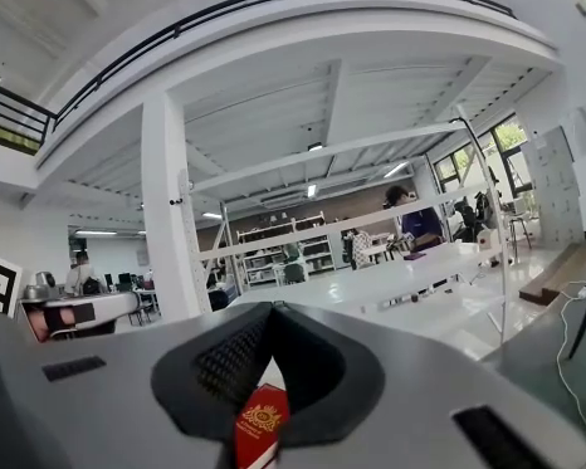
Give me the range from the camera to point (x=268, y=221). (in m) Answer in JSON.
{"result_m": 4.327}
How far away does point (x=205, y=77) sit from the point where this was shot? (in m) Answer in JSON.
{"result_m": 0.974}
How far from the camera would you say point (x=248, y=156) is? (in m) Answer in JSON.
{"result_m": 2.893}
What's the depth to point (x=131, y=191)? (in m) Answer in JSON.
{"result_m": 2.819}
